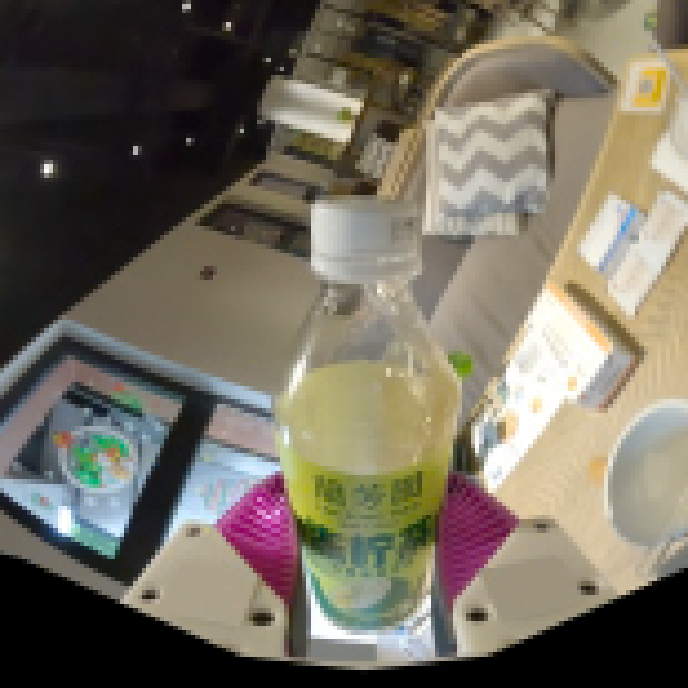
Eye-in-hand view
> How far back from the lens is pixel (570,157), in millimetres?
Close to 824 millimetres.
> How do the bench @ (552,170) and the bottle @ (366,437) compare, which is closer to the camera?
The bottle is closer to the camera.
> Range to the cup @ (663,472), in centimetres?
Roughly 18 centimetres from the viewpoint.
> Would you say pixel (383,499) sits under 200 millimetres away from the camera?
yes
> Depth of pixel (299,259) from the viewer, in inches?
It's about 143 inches away.
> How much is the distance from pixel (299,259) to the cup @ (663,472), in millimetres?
Somewhere around 3632 millimetres.
